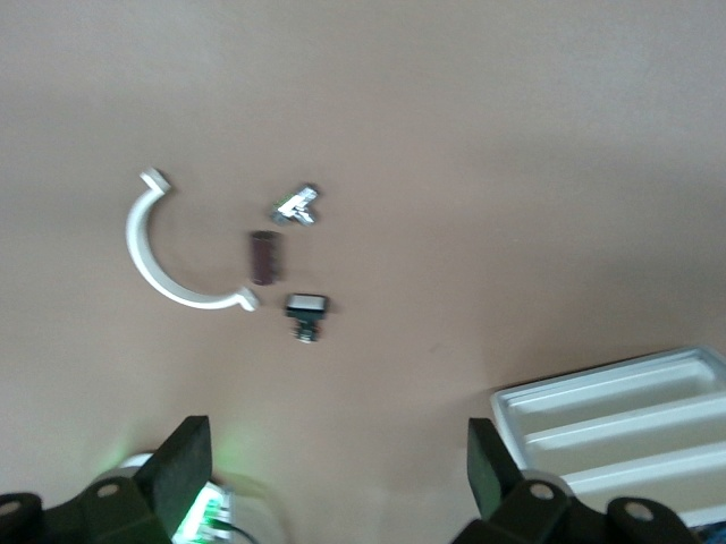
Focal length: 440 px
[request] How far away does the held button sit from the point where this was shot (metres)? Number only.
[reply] Not visible
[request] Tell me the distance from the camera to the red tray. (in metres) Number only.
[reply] Not in the image
[request] The white curved clip at (x=151, y=270): more than 0.4 m from the lens or not?
[reply] Yes
[request] Locate a black switch and estimate the distance from the camera (metres).
[reply] (x=307, y=312), 0.542 m
[request] I need the actual distance from the point at (x=185, y=343) to the point at (x=707, y=381), not the on-screen one. (in metres) Number only.
[reply] 0.688
